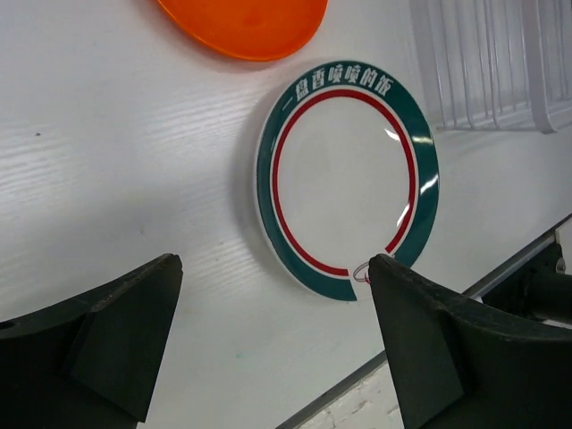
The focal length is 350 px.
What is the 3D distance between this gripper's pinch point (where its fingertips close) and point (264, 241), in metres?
0.122

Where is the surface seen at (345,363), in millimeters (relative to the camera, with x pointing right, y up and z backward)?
(52, -131, -319)

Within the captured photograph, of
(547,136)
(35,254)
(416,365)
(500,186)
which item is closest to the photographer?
(416,365)

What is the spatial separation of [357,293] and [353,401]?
106 mm

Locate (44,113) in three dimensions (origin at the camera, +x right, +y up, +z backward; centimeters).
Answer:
(-13.8, 6.0, -19.6)

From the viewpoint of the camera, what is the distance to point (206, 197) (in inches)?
9.69

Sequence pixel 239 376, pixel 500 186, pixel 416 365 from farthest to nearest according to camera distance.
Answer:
pixel 500 186, pixel 239 376, pixel 416 365

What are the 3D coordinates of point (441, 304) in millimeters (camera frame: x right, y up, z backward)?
(38, -21, -87)

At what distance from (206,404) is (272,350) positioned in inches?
2.41

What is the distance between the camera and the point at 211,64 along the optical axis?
0.801 feet

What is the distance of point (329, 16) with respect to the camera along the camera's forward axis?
0.967 feet

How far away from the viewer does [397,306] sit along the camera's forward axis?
11.3cm

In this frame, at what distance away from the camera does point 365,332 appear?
330 mm

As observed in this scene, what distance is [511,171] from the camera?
45.3 centimetres

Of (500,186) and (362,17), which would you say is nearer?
(362,17)

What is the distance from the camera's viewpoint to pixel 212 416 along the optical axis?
0.254 meters

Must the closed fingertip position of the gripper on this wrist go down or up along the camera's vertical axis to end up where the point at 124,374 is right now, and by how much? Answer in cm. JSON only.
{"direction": "down", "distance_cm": 2.8}

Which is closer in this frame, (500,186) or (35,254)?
(35,254)

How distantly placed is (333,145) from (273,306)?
144mm

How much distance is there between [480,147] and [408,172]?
0.139 metres

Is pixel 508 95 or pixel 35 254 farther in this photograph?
pixel 508 95

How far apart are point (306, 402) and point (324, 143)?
0.727 ft

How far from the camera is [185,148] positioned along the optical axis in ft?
0.778

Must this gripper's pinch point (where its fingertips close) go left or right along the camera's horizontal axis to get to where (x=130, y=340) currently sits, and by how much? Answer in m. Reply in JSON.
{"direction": "left", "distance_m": 0.041}

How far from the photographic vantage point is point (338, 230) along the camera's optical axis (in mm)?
307

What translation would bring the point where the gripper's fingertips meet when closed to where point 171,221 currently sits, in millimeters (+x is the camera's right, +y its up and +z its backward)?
(-73, 15, -85)

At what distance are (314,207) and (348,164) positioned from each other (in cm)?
5.3
